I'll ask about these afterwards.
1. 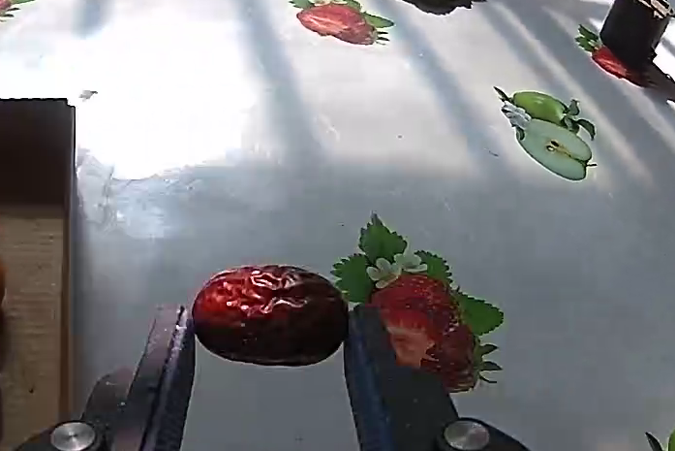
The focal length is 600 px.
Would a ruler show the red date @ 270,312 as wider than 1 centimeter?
Yes.

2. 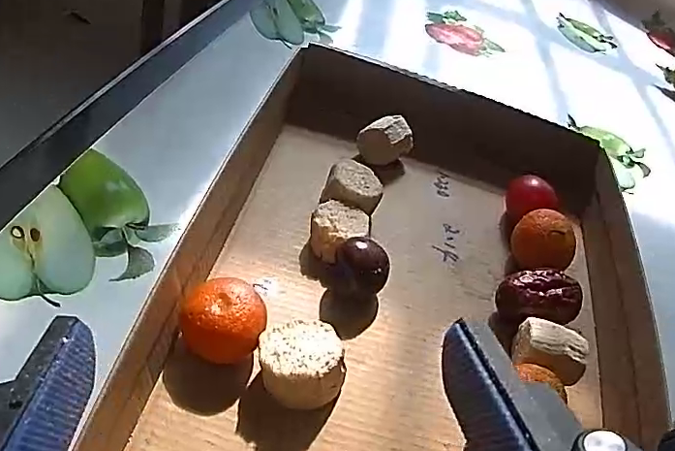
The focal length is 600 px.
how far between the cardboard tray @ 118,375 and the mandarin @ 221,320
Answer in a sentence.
I get 4.6 centimeters.

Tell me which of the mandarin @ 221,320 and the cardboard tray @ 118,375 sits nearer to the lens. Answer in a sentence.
I'd say the cardboard tray.

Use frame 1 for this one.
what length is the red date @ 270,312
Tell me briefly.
Estimated 3.1 centimeters.

